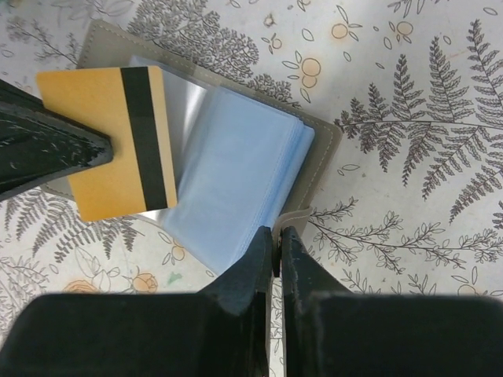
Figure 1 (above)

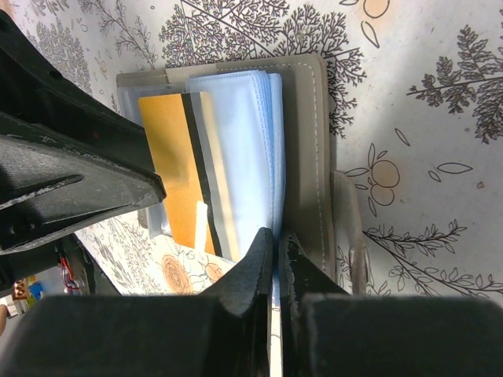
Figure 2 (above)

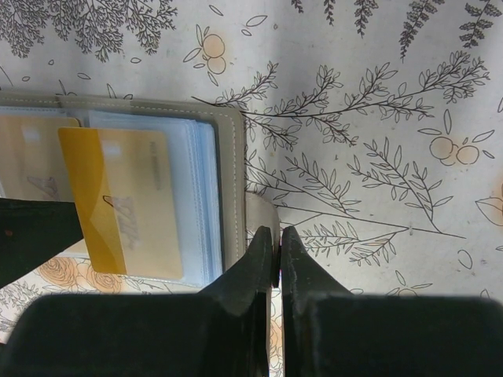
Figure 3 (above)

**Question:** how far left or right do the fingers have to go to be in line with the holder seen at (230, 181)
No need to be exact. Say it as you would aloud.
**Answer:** two centimetres left

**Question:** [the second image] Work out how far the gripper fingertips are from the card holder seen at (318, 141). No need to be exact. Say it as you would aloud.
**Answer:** five centimetres

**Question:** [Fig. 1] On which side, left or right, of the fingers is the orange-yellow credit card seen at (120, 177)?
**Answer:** left

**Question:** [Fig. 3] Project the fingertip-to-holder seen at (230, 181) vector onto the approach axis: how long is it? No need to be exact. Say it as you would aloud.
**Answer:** three centimetres

